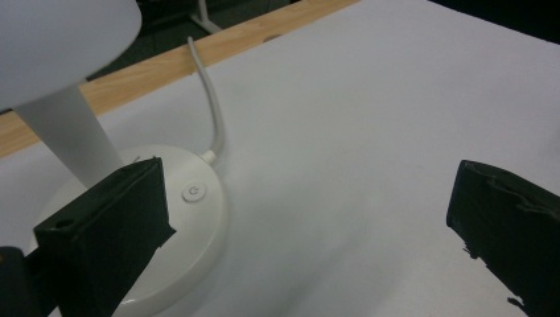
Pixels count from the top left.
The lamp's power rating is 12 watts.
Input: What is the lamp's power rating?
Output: 12 watts
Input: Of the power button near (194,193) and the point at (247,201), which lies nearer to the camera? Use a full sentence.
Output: In this photo, of the power button near (194,193) and the point at (247,201), the one closer to the camera is the power button near (194,193).
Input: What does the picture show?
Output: A white lamp with a round base and a cable stands on a white surface with a wooden edge, with two dark gripper fingers in the foreground.
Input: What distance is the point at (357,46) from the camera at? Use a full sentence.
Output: The distance from the camera to the point at (357,46) is 0.370 meters.
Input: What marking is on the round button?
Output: A power symbol
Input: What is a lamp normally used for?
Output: It is used to give light.
